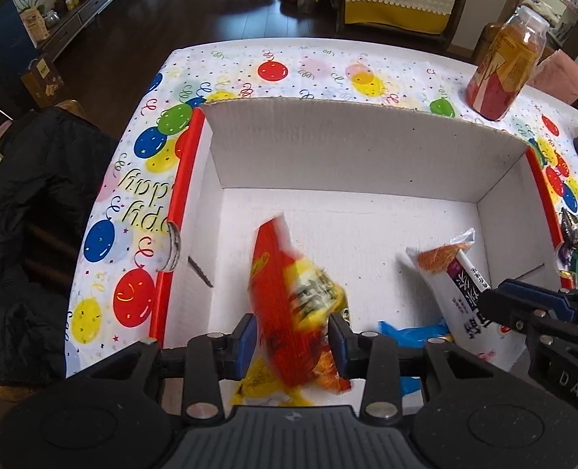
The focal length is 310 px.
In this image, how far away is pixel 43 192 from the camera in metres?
0.324

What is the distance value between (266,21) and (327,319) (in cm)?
221.4

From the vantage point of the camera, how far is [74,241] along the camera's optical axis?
41.7 centimetres

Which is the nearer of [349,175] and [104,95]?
[349,175]

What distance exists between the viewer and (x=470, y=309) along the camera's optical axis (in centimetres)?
19.1

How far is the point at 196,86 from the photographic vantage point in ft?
1.176

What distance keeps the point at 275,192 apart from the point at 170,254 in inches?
5.81

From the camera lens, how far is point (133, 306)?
242mm

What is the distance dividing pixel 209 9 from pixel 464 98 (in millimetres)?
2324

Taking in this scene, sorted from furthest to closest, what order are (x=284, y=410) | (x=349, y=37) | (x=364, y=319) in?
(x=349, y=37), (x=364, y=319), (x=284, y=410)

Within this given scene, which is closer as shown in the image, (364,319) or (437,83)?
(364,319)

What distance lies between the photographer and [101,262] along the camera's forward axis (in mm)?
258

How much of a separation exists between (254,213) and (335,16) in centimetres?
215.3

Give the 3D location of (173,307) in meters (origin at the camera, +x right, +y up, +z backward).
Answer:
(-0.063, -0.039, -0.155)

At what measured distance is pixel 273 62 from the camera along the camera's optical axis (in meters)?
0.382

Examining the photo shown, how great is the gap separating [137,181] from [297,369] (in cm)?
26.5

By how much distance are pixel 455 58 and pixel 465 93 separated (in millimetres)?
1750

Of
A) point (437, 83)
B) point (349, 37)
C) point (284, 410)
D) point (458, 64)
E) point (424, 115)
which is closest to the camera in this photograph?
point (284, 410)

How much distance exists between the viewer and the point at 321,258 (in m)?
0.265

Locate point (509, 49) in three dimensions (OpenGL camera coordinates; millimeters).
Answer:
(278, 241, -258)

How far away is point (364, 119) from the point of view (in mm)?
210

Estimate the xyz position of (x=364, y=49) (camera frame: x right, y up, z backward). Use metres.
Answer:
(0.117, 0.294, -0.408)

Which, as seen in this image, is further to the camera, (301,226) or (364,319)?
(301,226)
